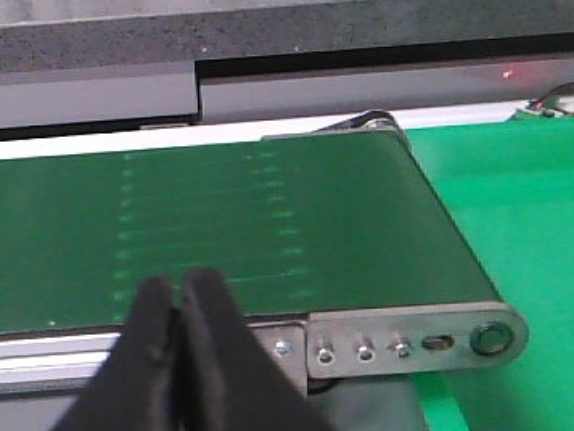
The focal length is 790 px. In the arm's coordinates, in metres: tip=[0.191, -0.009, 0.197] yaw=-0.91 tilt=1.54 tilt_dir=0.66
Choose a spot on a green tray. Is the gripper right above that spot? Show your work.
Green tray: pixel (571, 208)
Going straight down, the gripper lands: below the image
Error right in the image ≈ 0.220 m
Error up in the image ≈ 0.319 m
Image right, in the arm's axes = (cos(yaw), sin(yaw)) = (cos(-0.91), sin(-0.91)) = (0.614, -0.790)
Image up, in the arm's axes = (-sin(yaw), cos(yaw)) = (0.790, 0.614)
Move = error right * image right + error up * image up = 0.220 * (0.614, -0.790) + 0.319 * (0.790, 0.614) = (0.387, 0.022) m
Goal = tip + move = (0.191, -0.009) + (0.387, 0.022) = (0.578, 0.013) m
Length of the move = sqrt(0.387^2 + 0.022^2) = 0.388 m
Lined up (within 0.02 m)? 0.388 >= 0.02, so no
